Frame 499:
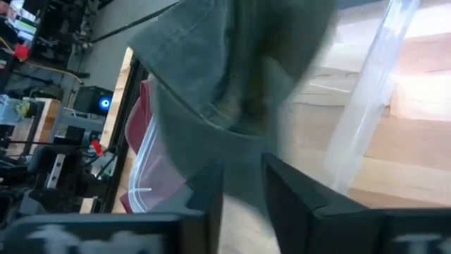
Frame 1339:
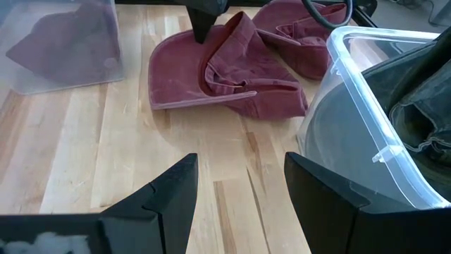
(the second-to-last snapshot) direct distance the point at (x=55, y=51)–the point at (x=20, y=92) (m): 0.89
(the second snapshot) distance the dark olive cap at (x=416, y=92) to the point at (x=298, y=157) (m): 0.22
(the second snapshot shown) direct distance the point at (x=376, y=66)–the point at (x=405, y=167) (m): 0.14
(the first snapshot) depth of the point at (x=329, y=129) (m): 0.27
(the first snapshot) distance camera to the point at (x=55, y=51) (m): 3.89
